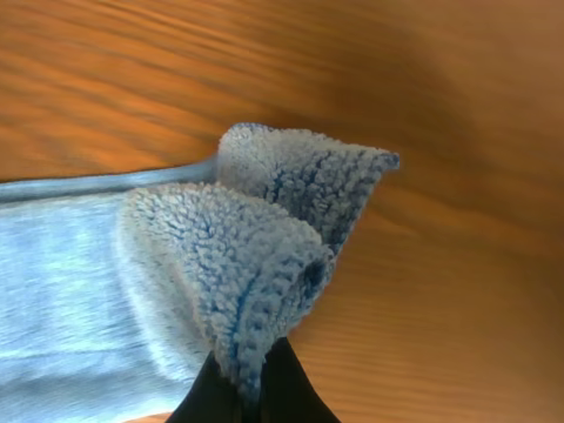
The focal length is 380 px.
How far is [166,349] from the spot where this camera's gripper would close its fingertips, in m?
0.09

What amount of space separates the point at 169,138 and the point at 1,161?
82mm

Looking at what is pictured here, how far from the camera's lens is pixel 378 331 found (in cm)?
21.1

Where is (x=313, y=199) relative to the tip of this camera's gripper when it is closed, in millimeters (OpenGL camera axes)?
(21, 39, -53)

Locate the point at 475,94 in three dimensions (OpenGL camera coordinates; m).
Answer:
(0.117, 0.071, -0.243)

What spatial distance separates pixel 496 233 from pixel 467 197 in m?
0.03

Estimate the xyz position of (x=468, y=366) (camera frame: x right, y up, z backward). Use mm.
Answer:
(103, -86, -222)

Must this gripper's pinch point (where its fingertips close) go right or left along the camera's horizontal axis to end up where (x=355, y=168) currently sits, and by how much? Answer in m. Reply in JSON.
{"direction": "right", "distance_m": 0.037}

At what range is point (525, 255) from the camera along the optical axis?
0.24 meters

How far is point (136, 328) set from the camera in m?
0.18

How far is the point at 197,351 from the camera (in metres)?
0.16

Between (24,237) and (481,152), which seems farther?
(481,152)

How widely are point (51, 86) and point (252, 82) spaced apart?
0.342 ft

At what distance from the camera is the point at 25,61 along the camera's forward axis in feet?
0.59

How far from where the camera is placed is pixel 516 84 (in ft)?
0.82

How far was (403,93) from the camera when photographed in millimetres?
231

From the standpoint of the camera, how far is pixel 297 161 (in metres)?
0.15

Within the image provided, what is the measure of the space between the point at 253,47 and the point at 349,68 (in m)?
0.06

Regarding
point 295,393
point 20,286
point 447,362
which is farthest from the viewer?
point 447,362

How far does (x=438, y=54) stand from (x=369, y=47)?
0.04m

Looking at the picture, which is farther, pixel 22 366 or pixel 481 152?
pixel 481 152

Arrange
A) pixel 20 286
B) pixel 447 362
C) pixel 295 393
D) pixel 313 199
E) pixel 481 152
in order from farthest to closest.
pixel 481 152 > pixel 447 362 > pixel 20 286 > pixel 313 199 > pixel 295 393

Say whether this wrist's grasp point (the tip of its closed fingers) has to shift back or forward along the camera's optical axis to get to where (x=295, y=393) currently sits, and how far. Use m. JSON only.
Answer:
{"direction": "back", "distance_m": 0.033}

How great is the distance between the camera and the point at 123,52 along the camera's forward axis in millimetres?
193

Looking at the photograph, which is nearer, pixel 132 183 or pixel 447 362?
pixel 132 183

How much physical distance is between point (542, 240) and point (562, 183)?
39 mm

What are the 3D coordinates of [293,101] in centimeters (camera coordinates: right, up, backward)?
(0.6, 6.1, -21.4)
